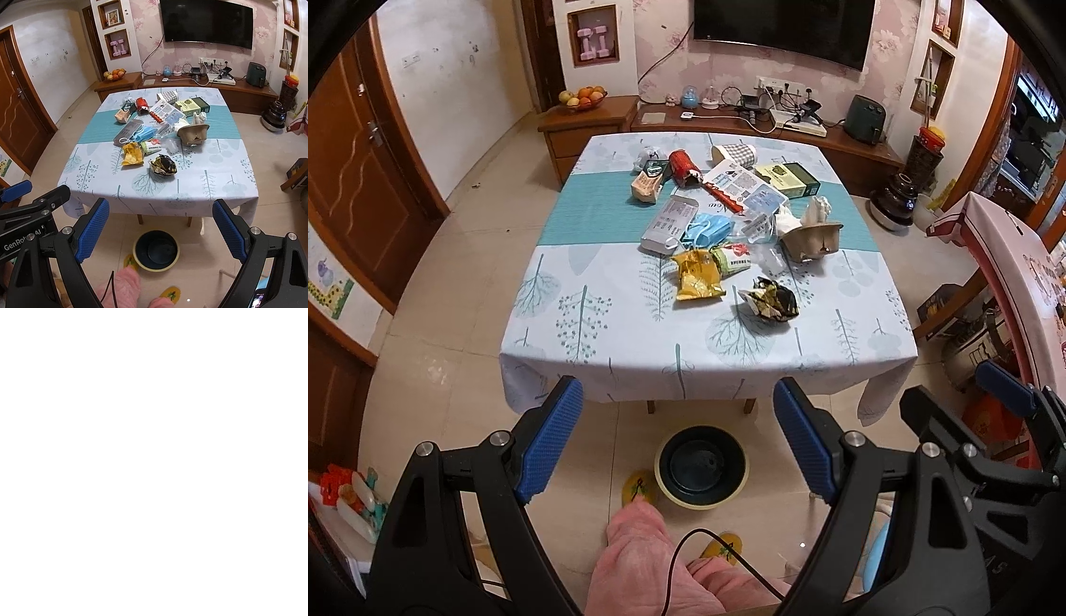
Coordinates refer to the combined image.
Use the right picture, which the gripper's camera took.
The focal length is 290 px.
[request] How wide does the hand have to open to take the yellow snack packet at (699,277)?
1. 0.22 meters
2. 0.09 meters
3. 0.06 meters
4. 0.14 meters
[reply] 3
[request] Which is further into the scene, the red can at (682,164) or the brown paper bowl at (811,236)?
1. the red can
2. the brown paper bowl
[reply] 1
